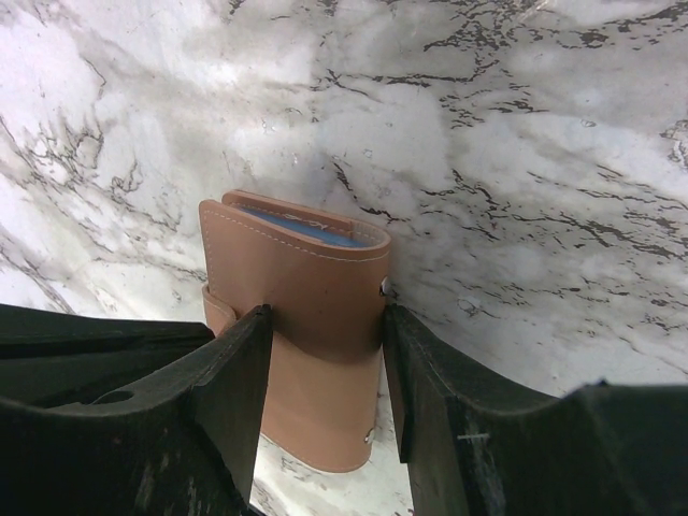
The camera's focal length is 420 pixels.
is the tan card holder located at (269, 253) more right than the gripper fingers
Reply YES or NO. NO
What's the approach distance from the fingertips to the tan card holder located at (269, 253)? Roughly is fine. 1 centimeter
